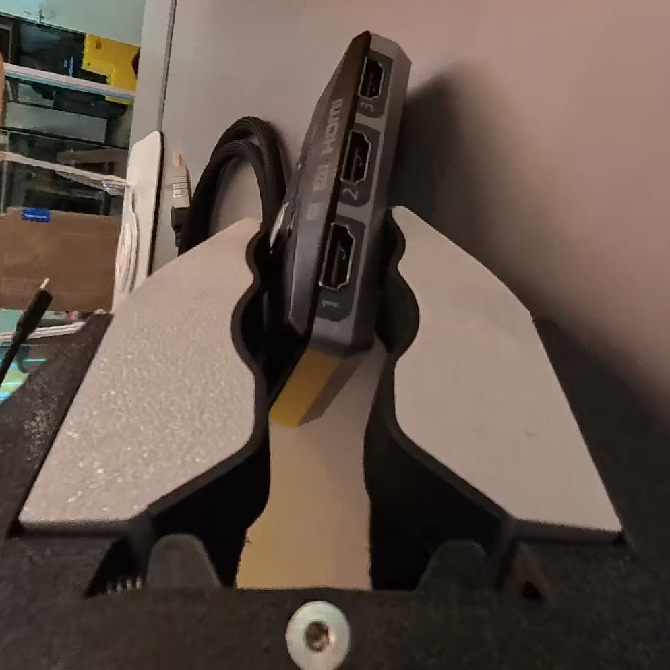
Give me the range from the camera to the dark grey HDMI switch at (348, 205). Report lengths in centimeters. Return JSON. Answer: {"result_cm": 11}
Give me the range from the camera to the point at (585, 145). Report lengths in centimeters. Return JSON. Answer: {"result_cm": 10}
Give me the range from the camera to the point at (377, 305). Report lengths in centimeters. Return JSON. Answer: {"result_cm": 11}
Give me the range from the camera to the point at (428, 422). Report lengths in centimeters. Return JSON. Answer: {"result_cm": 8}
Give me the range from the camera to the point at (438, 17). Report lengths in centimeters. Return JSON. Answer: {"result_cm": 14}
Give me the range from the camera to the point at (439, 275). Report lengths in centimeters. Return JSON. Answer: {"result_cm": 10}
